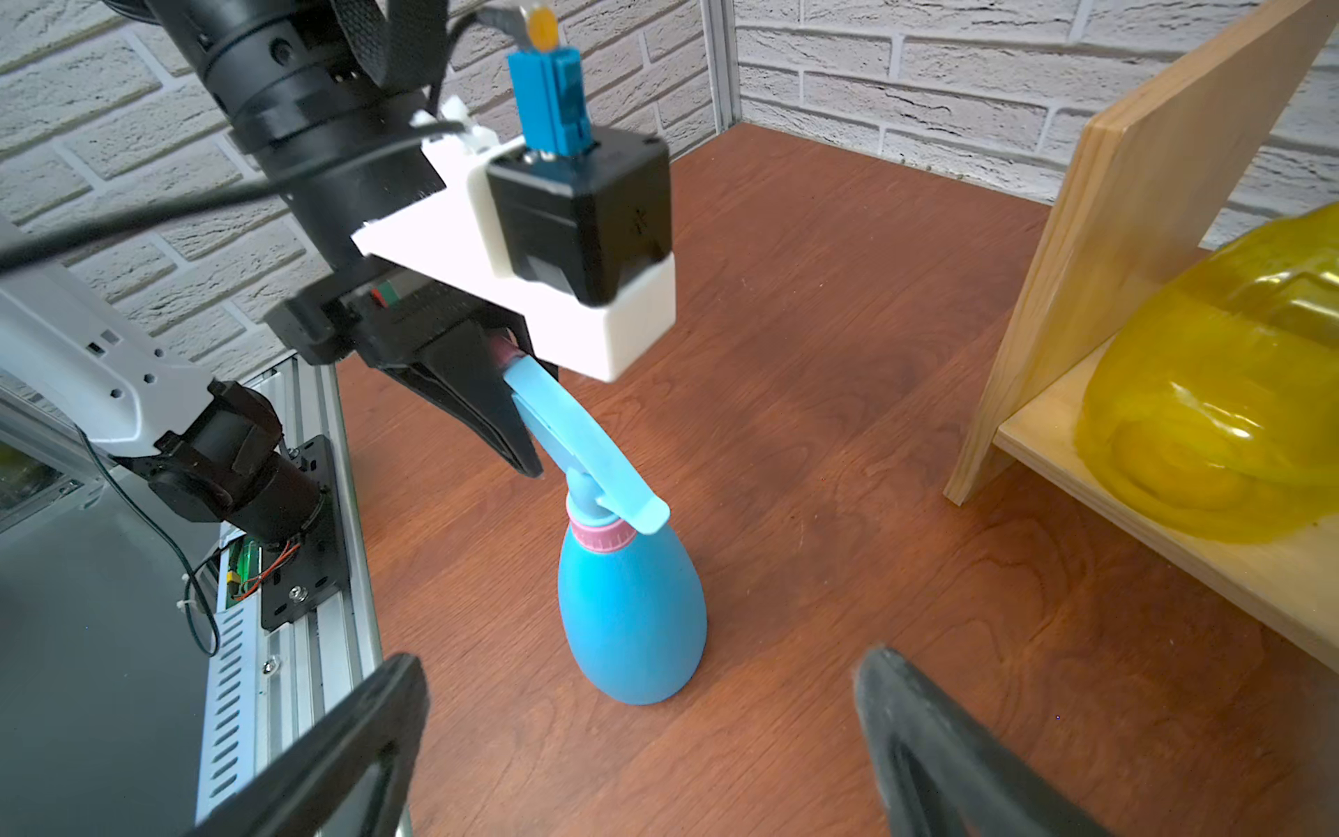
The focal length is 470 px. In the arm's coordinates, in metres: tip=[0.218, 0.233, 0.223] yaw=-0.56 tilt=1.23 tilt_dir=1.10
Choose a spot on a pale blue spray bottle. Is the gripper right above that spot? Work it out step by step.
Pale blue spray bottle: at (631, 616)
Where the gripper would land: (743, 809)
Gap right in the image ≈ -0.039 m
Gap up in the image ≈ 0.063 m
Image right, in the arm's axes = (cos(yaw), sin(yaw)) = (cos(-0.56), sin(-0.56)) = (0.847, -0.531)
Image up, in the arm's axes = (-sin(yaw), cos(yaw)) = (0.531, 0.847)
Move = gap right × image right + gap up × image up = -0.039 × (0.847, -0.531) + 0.063 × (0.531, 0.847) = (0.000, 0.074) m
New position = tip + move = (0.218, 0.233) + (0.000, 0.074) = (0.218, 0.307) m
Length of the move = √(0.000² + 0.074²) = 0.074 m
Lined up (within 0.02 m)? 0.074 ≥ 0.02, so no
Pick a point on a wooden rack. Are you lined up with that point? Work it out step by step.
Wooden rack: at (1131, 217)
Where the gripper would land: (743, 809)
Gap right in the image ≈ 0.201 m
Gap up in the image ≈ 0.166 m
Image right, in the arm's axes = (cos(yaw), sin(yaw)) = (cos(-0.56), sin(-0.56)) = (0.847, -0.531)
Image up, in the arm's axes = (-sin(yaw), cos(yaw)) = (0.531, 0.847)
Move = gap right × image right + gap up × image up = 0.201 × (0.847, -0.531) + 0.166 × (0.531, 0.847) = (0.258, 0.034) m
New position = tip + move = (0.218, 0.233) + (0.258, 0.034) = (0.476, 0.267) m
Length of the move = √(0.258² + 0.034²) = 0.260 m
Lined up (within 0.02 m)? 0.260 ≥ 0.02, so no
